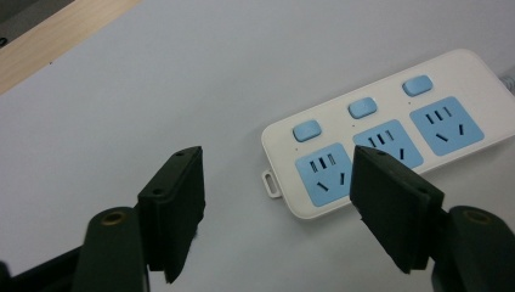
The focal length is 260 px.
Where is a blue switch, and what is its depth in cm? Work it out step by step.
Location: (417, 85)
Edge pixels: (405, 92), (429, 80)
Size in pixels = sqrt((429 - 405)^2 + (92 - 80)^2) = 27 px
Real size: about 1.9 cm
Depth = focal length * real size / size in pixels = 260 * 1.9 / 27 = 18.3 cm
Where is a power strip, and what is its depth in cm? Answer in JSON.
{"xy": [434, 112], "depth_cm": 17.7}
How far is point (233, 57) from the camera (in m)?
0.251
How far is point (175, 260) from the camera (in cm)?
7.4
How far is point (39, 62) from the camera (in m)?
0.310
